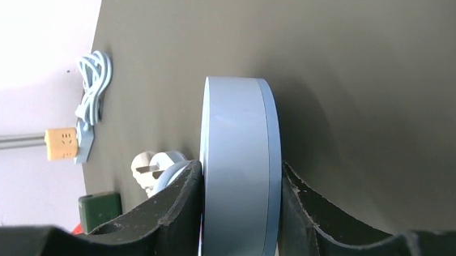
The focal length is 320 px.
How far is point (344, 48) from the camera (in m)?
0.14
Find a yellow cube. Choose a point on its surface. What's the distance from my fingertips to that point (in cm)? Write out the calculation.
Where the fingertips would meet: at (241, 166), depth: about 14.9 cm
Yellow cube: at (61, 140), depth: about 67.9 cm
Forward = object depth - fingertip depth = 67.9 - 14.9 = 53.0 cm
Right of the fingertips: about -40.3 cm
Down from the fingertips: about 1.7 cm
Straight-line distance = sqrt(forward^2 + right^2 + down^2) = sqrt(53.0^2 + (-40.3)^2 + 1.7^2) = 66.6 cm
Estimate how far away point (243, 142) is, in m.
0.12
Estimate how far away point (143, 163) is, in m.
0.32
